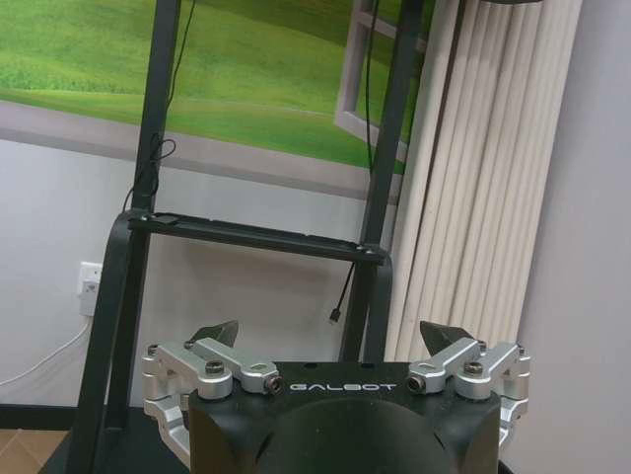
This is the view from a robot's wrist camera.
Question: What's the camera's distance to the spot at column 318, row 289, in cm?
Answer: around 105.6 cm

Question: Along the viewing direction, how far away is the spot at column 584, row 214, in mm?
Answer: around 906 mm

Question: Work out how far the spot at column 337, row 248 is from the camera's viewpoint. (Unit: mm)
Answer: around 832 mm

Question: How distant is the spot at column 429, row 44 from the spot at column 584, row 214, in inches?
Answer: around 21.8 in

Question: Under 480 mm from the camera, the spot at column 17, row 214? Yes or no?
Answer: no

